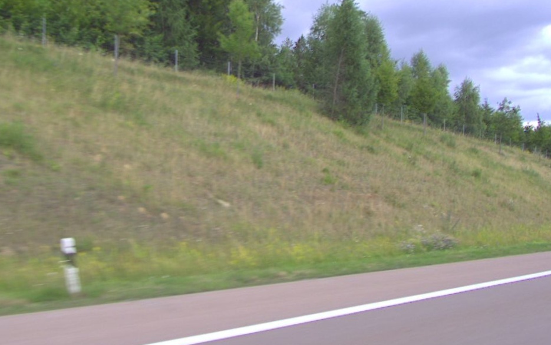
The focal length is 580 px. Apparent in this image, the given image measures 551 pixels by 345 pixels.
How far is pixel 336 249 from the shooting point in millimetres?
18375

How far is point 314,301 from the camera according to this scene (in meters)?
9.77

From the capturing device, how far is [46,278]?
1083cm

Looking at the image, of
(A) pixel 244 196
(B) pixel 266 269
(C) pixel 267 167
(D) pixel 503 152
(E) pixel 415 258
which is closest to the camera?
(B) pixel 266 269

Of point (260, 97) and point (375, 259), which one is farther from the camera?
point (260, 97)

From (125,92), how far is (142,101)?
3.10 feet

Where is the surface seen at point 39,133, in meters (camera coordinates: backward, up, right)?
(-19.40, 1.33, -8.15)

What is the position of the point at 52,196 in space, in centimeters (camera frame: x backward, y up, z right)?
(-1566, -63, -622)

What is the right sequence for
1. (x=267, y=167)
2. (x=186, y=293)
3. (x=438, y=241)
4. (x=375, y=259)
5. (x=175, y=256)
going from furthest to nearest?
(x=267, y=167), (x=438, y=241), (x=375, y=259), (x=175, y=256), (x=186, y=293)

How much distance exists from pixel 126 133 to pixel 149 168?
285 centimetres

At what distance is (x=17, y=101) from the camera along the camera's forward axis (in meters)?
21.1

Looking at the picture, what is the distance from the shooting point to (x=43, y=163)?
1750 centimetres

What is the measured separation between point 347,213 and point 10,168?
553 inches

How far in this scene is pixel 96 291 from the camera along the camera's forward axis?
952 cm

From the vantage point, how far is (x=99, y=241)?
1447 cm

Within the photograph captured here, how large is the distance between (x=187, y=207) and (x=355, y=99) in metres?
29.0

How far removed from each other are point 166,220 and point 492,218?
24265 mm

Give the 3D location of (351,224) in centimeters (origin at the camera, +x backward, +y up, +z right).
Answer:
(-2438, -204, 298)

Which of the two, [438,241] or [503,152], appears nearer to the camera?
[438,241]

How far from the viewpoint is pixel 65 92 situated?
23.8 metres

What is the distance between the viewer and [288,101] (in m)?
44.6

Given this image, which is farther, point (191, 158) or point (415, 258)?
point (191, 158)

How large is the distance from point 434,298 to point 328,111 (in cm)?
3641
